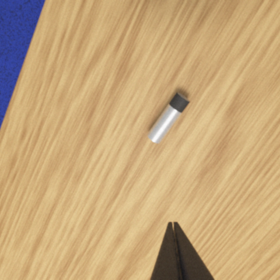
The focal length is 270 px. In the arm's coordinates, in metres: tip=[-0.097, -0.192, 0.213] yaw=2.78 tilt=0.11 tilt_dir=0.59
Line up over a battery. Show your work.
Battery: pixel (168, 118)
Spot straight below the gripper: (169, 118)
Error right in the image ≈ -0.002 m
Error up in the image ≈ 0.000 m
Image right, in the arm's axes = (cos(yaw), sin(yaw)) = (cos(2.78), sin(2.78)) = (-0.935, 0.354)
Image up, in the arm's axes = (-sin(yaw), cos(yaw)) = (-0.354, -0.935)
Move = error right · image right + error up · image up = -0.002 · (-0.935, 0.354) + 0.000 · (-0.354, -0.935) = (0.002, -0.001) m
New position = tip + move = (-0.097, -0.192) + (0.002, -0.001) = (-0.095, -0.193) m
Length of the move = √(0.002² + (-0.001)²) = 0.002 m
Lined up before moving (within 0.02 m)? 0.002 < 0.02, so yes
